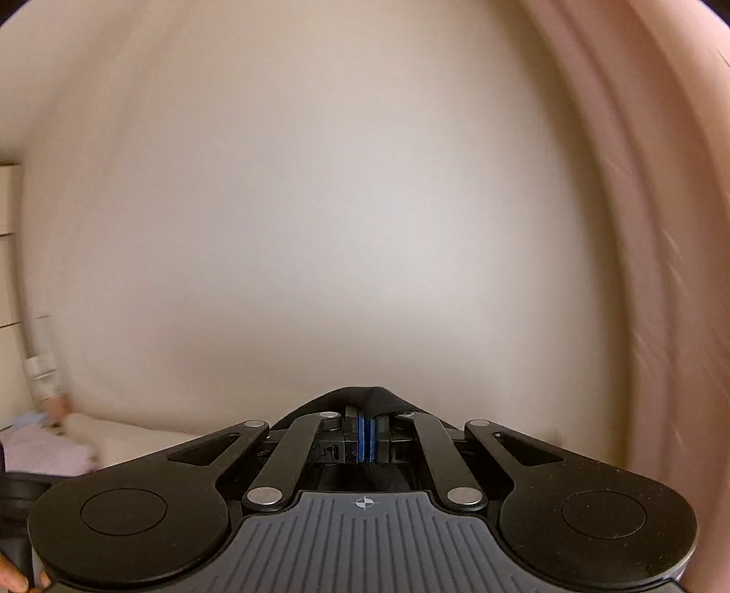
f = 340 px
[INFO] viewer distance to the surface at (512, 295): 52.2 cm
[INFO] more remote of the surface at (648, 413) and the surface at (289, 158): The surface at (289, 158)
[INFO] the surface at (431, 527) distance from lens: 5.0 cm
[INFO] range to the surface at (370, 36): 45.1 cm
